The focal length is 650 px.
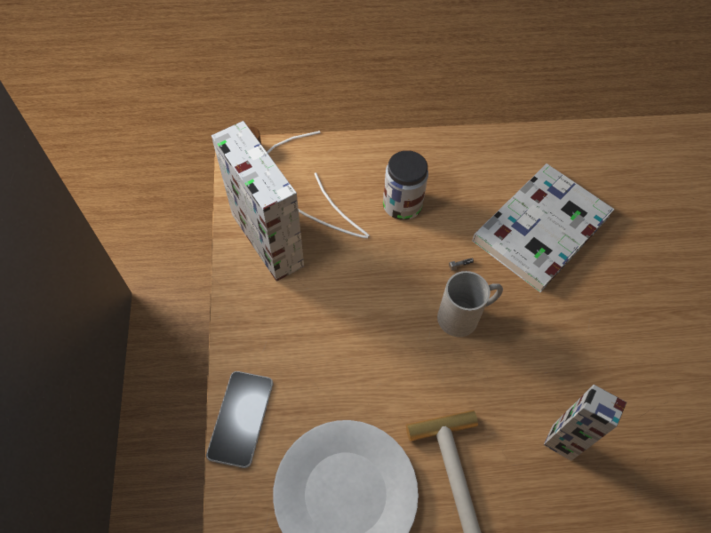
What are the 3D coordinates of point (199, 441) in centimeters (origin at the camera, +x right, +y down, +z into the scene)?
(-40.5, 45.4, 169.1)

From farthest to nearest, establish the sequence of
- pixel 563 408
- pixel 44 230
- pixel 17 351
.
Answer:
pixel 44 230
pixel 17 351
pixel 563 408

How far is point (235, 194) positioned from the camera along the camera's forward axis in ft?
3.608

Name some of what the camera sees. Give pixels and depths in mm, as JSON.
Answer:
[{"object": "phone", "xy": [240, 419], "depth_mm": 1032}, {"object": "hammer", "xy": [451, 458], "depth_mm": 991}, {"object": "book", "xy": [542, 226], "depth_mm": 1202}, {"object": "box", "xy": [585, 423], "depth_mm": 890}]

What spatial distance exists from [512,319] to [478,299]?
8.2 cm

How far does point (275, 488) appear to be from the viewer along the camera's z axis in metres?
0.969

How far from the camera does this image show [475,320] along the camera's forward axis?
3.512 feet

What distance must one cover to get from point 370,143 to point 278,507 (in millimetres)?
722

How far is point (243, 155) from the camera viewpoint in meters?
1.013

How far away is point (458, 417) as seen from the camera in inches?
40.21

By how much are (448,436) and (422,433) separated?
40 millimetres

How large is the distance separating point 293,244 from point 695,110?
1.836 m

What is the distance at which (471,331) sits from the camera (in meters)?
1.114

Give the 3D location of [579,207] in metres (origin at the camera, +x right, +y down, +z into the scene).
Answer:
(0.421, -0.111, 1.225)

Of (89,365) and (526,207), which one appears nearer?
(526,207)

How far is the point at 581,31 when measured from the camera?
97.47 inches

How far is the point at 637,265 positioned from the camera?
47.01 inches

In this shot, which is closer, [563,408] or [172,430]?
[563,408]
